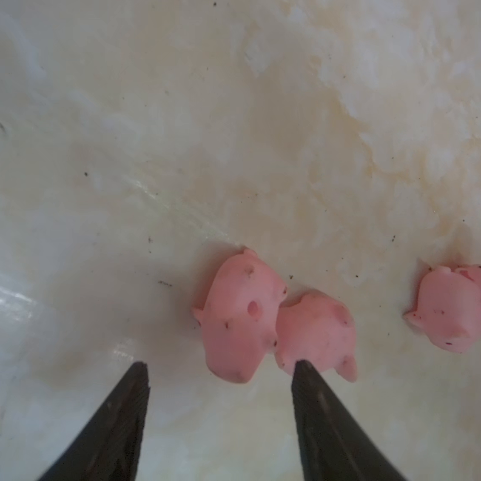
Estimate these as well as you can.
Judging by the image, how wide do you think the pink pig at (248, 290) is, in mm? 32
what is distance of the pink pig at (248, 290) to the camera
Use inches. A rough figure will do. 4
